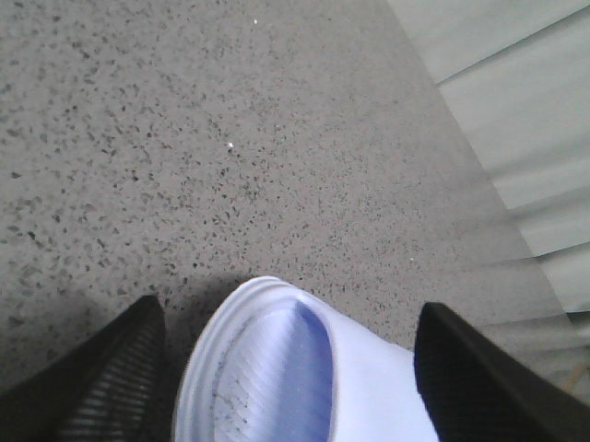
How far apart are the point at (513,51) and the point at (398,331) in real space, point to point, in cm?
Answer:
40.2 cm
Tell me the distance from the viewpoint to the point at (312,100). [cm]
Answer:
30.0 cm
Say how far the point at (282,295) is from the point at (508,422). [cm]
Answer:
11.1 cm
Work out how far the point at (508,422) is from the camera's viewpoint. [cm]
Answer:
7.4 cm
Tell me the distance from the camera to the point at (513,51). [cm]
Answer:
54.0 cm
